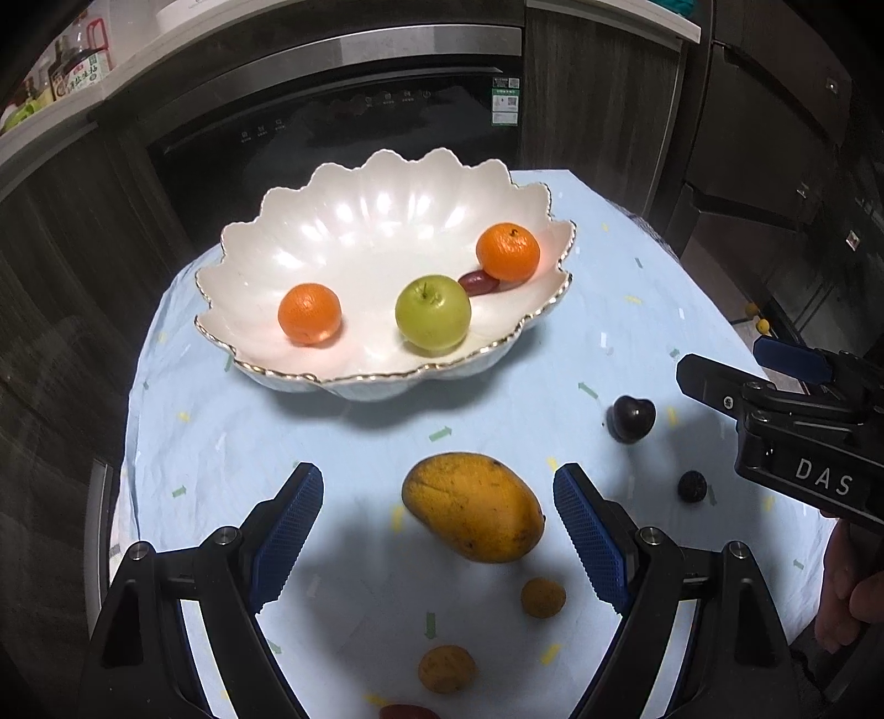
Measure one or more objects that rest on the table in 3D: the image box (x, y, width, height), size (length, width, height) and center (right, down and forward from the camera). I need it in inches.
yellow mango: [402, 452, 143, 111], [2.7, 1.8, 1.3], [0.6, 2.9, 6.2] in
dark cherry: [608, 395, 48, 49], [1.1, 0.9, 0.8], [4.6, 1.5, 7.3] in

